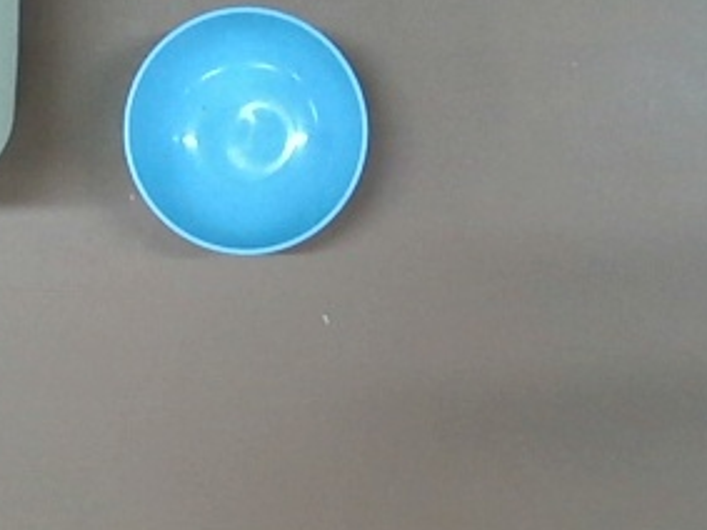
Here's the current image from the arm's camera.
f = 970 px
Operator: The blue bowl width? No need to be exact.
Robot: Approx. 14 cm
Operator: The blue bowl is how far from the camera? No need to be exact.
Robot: Approx. 57 cm
